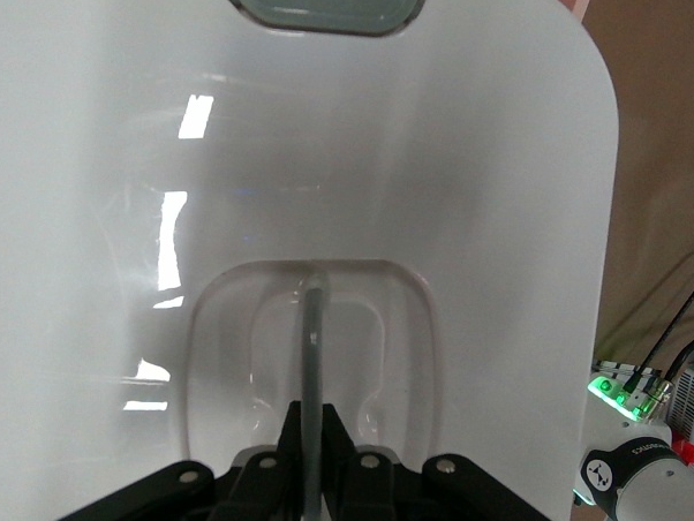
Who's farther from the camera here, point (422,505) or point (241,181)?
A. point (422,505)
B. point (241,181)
B.

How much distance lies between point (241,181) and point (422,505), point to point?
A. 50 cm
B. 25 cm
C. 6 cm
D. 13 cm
D.

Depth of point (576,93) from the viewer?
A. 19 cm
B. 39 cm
A.

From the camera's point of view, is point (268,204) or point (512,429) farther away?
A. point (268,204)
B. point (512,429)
B.

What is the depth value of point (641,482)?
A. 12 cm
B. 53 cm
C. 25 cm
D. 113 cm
B.

